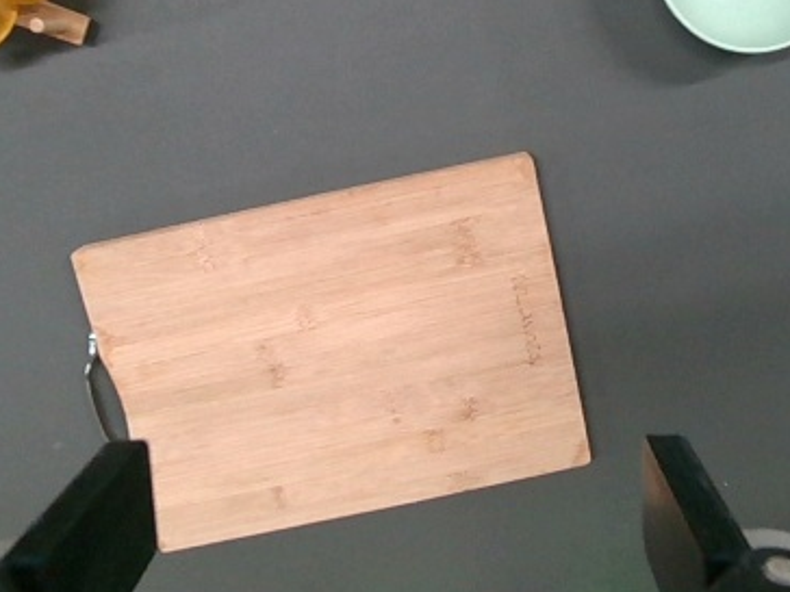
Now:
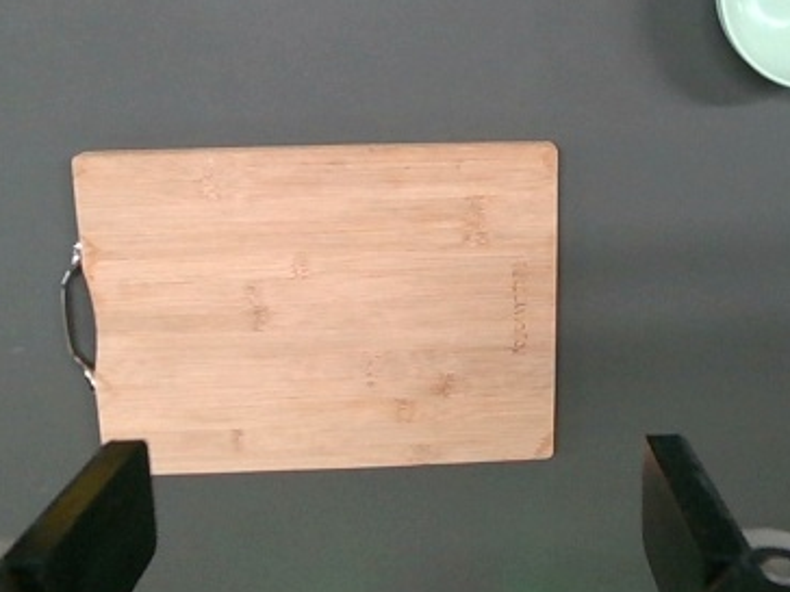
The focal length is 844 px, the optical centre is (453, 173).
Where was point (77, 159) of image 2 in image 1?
[76, 254]
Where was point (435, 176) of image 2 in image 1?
[417, 207]
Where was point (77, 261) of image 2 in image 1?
[94, 351]
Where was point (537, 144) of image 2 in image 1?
[511, 156]
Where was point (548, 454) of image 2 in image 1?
[585, 460]
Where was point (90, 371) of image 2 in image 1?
hidden
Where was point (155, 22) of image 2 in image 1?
[124, 111]
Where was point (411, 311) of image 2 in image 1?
[421, 342]
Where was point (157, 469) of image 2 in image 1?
[208, 538]
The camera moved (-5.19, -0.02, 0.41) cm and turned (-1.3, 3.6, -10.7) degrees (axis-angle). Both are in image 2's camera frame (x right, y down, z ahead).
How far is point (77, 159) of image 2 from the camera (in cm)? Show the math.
In image 1: (76, 254)
Lens distortion: small
With the camera's turn undone = (76, 254) rotated by (1.3, -3.6, 10.7) degrees = (4, 159)
Shift in x = 4 - 77 = -73 px
Pixels from centre = 4 - 453 = -449 px
Depth = (focal length · move right - pixels from centre · move ahead) / shift = (844 · (-5.19) - (-449) · 0.41) / (-73) = (-4380.36 - (-184.09)) / (-73) = -4196.27 / (-73) = 57.5 cm
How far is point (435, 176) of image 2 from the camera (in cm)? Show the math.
In image 1: (417, 207)
Lens distortion: small
With the camera's turn undone = (417, 207) rotated by (1.3, -3.6, 10.7) degrees = (360, 176)
Shift in x = 360 - 435 = -75 px
Pixels from centre = 360 - 453 = -93 px
Depth = (focal length · move right - pixels from centre · move ahead) / shift = (844 · (-5.19) - (-93) · 0.41) / (-75) = (-4380.36 - (-38.13)) / (-75) = -4342.23 / (-75) = 57.9 cm
